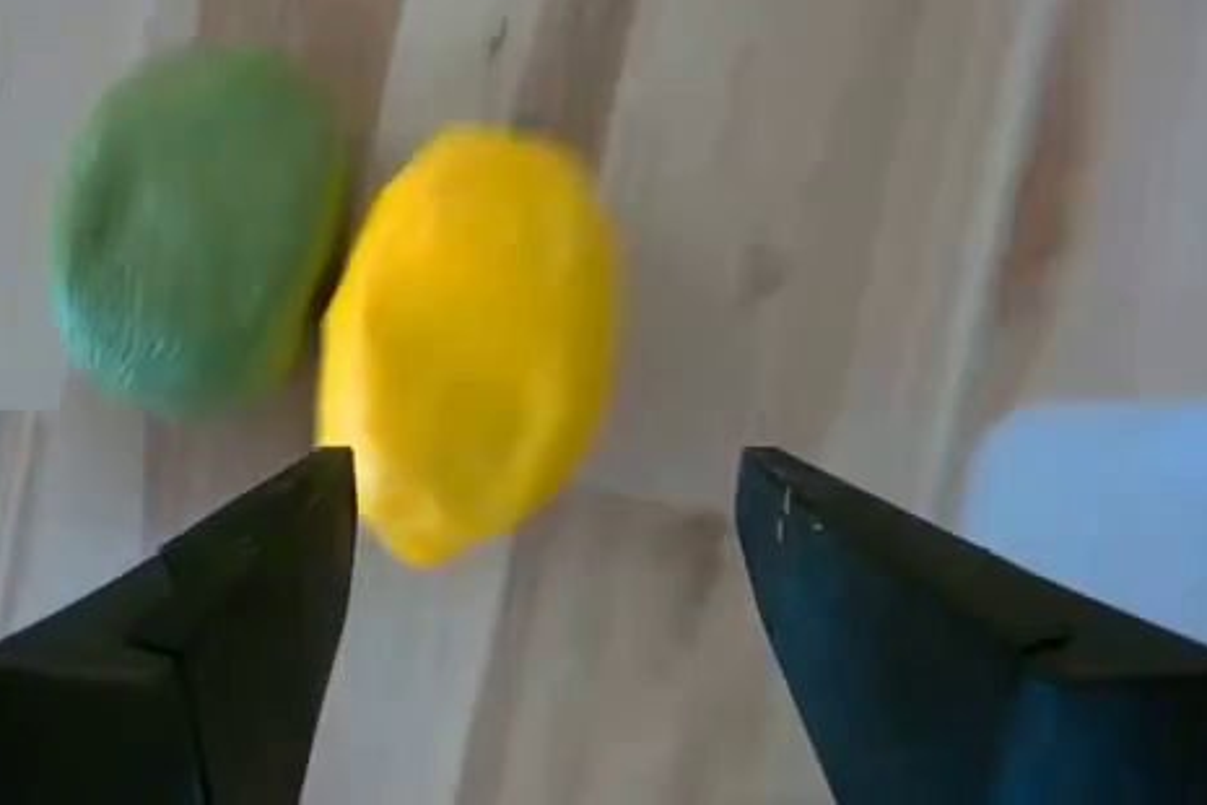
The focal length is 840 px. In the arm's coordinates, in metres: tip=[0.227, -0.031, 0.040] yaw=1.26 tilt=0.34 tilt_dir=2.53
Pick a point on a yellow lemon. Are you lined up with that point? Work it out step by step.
Yellow lemon: pixel (473, 338)
Spot straight below the gripper: (537, 469)
Offset right in the image ~ -0.010 m
Offset up in the image ~ 0.020 m
Image right, in the arm's axes = (cos(yaw), sin(yaw)) = (cos(1.26), sin(1.26)) = (0.306, 0.952)
Image up, in the arm's axes = (-sin(yaw), cos(yaw)) = (-0.952, 0.306)
Move = offset right * image right + offset up * image up = -0.010 * (0.306, 0.952) + 0.020 * (-0.952, 0.306) = (-0.022, -0.003) m
Goal = tip + move = (0.227, -0.031) + (-0.022, -0.003) = (0.205, -0.034) m
Length of the move = sqrt((-0.022)**2 + (-0.003)**2) = 0.022 m
Lined up (within 0.02 m)? 0.022 >= 0.02, so no
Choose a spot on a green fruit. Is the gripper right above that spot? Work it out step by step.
Green fruit: pixel (198, 222)
Spot straight below the gripper: (537, 469)
Offset right in the image ~ -0.048 m
Offset up in the image ~ 0.036 m
Image right, in the arm's axes = (cos(yaw), sin(yaw)) = (cos(1.26), sin(1.26)) = (0.306, 0.952)
Image up, in the arm's axes = (-sin(yaw), cos(yaw)) = (-0.952, 0.306)
Move = offset right * image right + offset up * image up = -0.048 * (0.306, 0.952) + 0.036 * (-0.952, 0.306) = (-0.049, -0.035) m
Goal = tip + move = (0.227, -0.031) + (-0.049, -0.035) = (0.178, -0.066) m
Length of the move = sqrt((-0.049)**2 + (-0.035)**2) = 0.060 m
Lined up (within 0.02 m)? 0.060 >= 0.02, so no
